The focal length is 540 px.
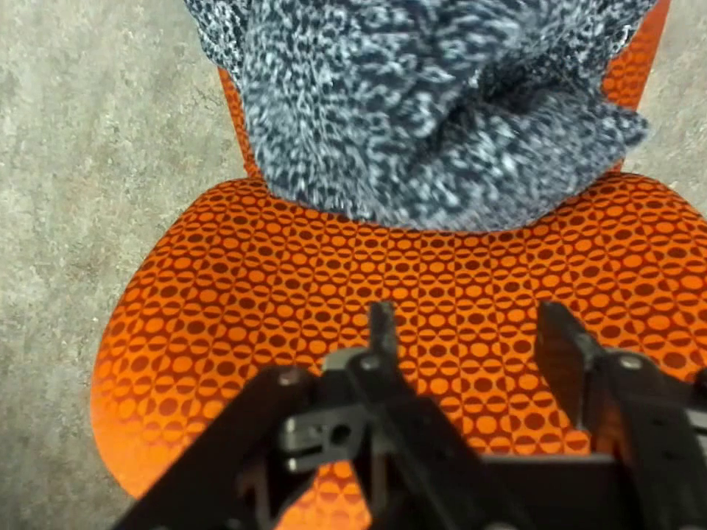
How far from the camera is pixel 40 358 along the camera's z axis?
1678 mm

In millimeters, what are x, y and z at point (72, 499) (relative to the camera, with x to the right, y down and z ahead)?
(-1035, 866, 2012)

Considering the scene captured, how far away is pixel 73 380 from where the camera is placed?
1.707 metres

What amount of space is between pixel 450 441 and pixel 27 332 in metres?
1.843

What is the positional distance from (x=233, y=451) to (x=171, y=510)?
1.5 cm

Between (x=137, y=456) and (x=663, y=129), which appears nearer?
(x=137, y=456)

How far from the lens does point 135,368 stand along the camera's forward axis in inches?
15.00

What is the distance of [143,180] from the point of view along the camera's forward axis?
1327mm

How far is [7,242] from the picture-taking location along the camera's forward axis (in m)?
1.486

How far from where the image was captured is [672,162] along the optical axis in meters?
1.113

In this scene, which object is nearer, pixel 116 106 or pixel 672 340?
pixel 672 340

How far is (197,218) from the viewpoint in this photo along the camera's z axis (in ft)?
1.597

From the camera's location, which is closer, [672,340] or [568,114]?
[672,340]

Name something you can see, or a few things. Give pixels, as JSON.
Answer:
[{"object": "dotted chair", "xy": [456, 269]}]

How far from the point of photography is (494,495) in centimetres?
7.6

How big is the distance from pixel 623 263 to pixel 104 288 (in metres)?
1.430

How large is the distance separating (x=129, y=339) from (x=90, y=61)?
3.404 feet

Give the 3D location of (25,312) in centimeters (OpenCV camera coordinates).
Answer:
(-95.8, 13.9, 159.8)
